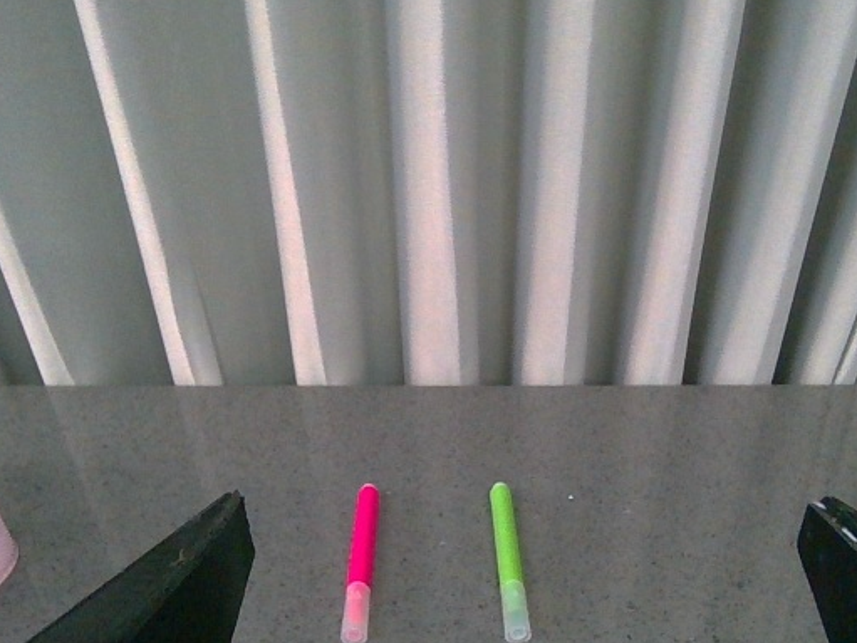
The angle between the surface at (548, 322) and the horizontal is 84 degrees.
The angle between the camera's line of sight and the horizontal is 24 degrees.
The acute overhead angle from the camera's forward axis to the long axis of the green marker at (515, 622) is 2 degrees.
